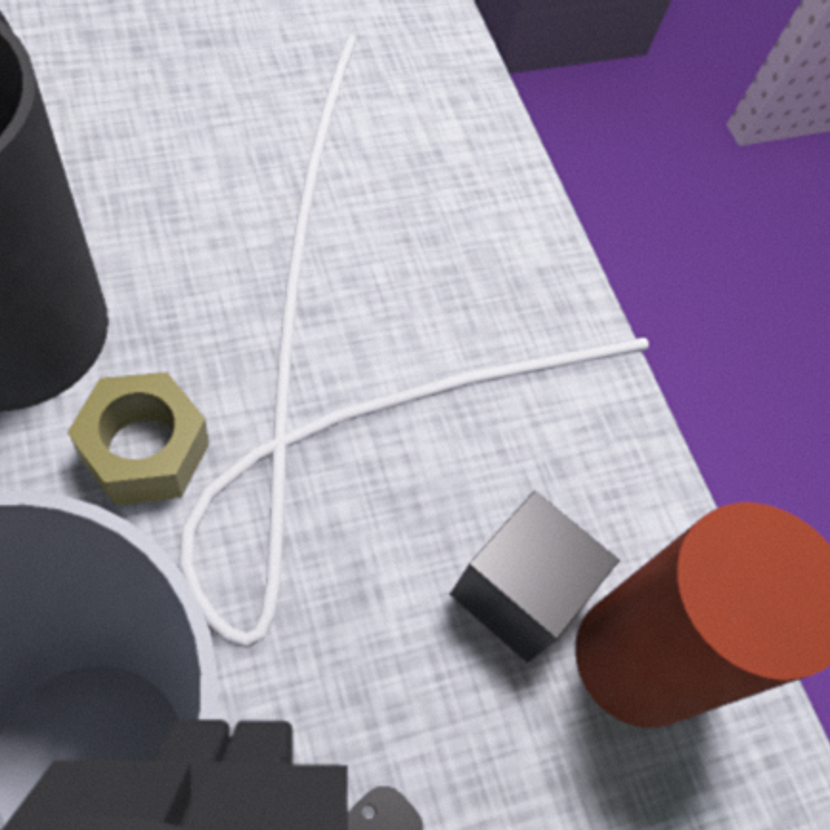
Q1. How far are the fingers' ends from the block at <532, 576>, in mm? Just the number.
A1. 131

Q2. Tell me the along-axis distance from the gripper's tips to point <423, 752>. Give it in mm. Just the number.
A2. 109

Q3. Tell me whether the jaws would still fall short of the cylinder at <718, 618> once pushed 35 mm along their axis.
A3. yes

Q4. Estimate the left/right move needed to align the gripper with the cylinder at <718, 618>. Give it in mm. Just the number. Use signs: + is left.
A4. -107

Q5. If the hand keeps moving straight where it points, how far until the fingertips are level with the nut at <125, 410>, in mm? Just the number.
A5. 152

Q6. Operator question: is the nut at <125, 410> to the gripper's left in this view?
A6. yes

